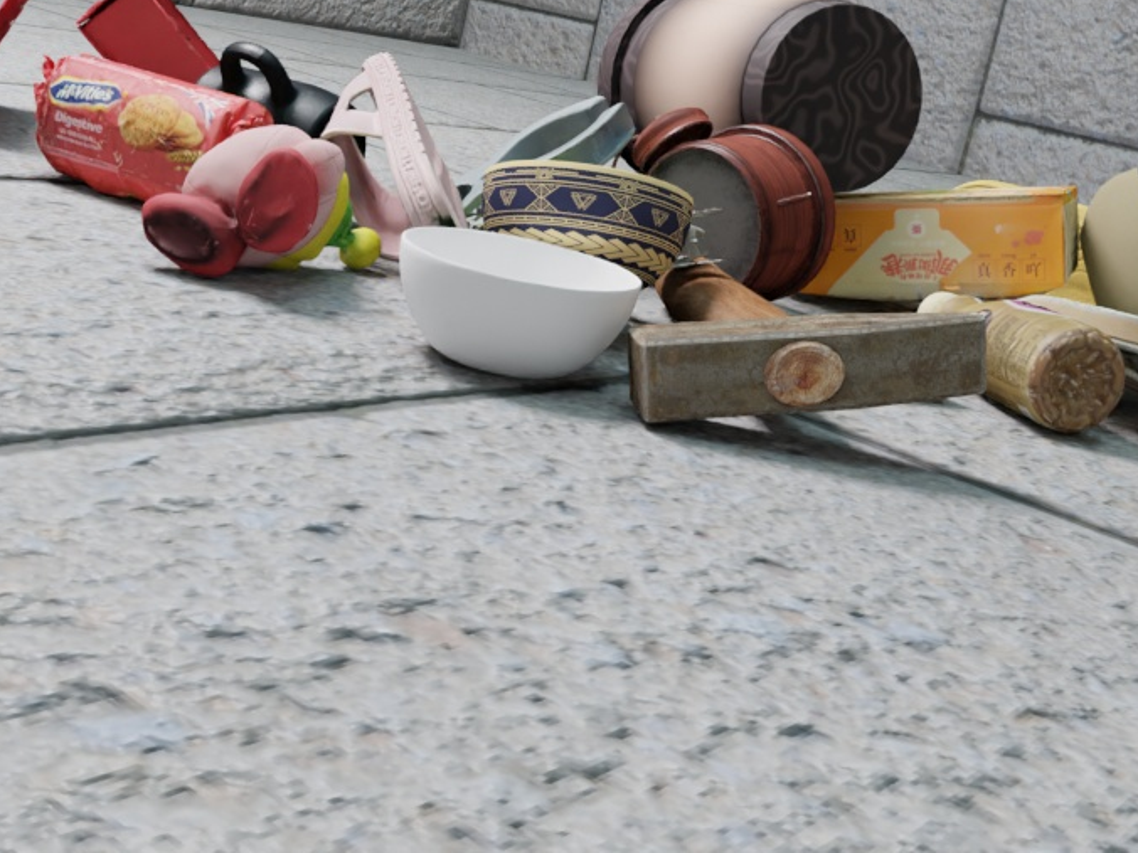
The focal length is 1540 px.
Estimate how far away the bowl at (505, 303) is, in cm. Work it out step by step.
Edge pixels: (398, 260), (634, 307)
True size ≈ 11.3 cm
Size in pixels = √((634 − 398)² + (307 − 260)²) = 241 px
Depth = focal length × true size / size in pixels = 1540 × 11.3 / 241 = 72.2 cm
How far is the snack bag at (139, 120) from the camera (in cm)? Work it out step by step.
Edge pixels: (45, 61), (270, 125)
True size ≈ 14.2 cm
Size in pixels = √((270 − 45)² + (125 − 61)²) = 234 px
Depth = focal length × true size / size in pixels = 1540 × 14.2 / 234 = 93.5 cm
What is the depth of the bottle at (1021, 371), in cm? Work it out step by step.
Edge pixels: (917, 310), (1125, 379)
True size ≈ 12.6 cm
Size in pixels = √((1125 − 917)² + (379 − 310)²) = 219 px
Depth = focal length × true size / size in pixels = 1540 × 12.6 / 219 = 88.6 cm
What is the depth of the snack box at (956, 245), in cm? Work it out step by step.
Edge pixels: (829, 252), (1076, 243)
True size ≈ 17.8 cm
Size in pixels = √((1076 − 829)² + (252 − 243)²) = 247 px
Depth = focal length × true size / size in pixels = 1540 × 17.8 / 247 = 111.0 cm
